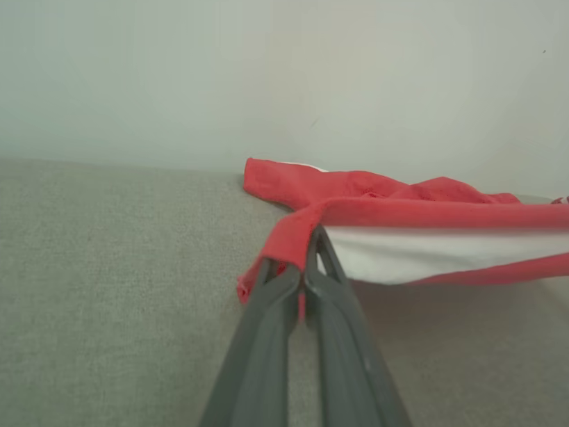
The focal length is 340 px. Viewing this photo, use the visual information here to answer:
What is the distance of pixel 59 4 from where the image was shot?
347 mm

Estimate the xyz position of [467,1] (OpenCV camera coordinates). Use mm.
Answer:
(261, -303, 473)

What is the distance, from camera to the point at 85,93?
40.0cm

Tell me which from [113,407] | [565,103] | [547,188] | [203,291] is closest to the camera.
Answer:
[113,407]

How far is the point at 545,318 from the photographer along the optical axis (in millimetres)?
303

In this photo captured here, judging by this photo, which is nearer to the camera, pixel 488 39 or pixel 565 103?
pixel 488 39

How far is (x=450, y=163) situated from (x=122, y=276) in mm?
618

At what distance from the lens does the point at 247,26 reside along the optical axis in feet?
1.351

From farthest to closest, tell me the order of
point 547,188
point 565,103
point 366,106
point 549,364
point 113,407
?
1. point 547,188
2. point 565,103
3. point 366,106
4. point 549,364
5. point 113,407

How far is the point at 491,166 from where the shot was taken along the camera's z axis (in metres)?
0.680

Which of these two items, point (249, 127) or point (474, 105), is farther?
point (474, 105)

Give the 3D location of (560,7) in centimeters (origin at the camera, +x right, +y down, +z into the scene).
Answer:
(44.2, -33.1, 52.1)

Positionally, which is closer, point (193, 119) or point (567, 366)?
point (567, 366)

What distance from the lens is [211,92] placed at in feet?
1.453

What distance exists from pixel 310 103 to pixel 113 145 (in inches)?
10.88

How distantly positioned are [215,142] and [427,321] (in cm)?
35.9

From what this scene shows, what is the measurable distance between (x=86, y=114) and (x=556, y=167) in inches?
36.04

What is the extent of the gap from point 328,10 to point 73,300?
42.7cm

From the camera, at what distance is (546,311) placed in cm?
31.3

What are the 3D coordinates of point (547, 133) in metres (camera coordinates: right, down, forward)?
(0.536, -0.165, 0.675)

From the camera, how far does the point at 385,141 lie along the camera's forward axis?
570mm

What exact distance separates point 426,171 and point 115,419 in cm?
62.2

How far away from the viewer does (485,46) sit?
1.716 ft
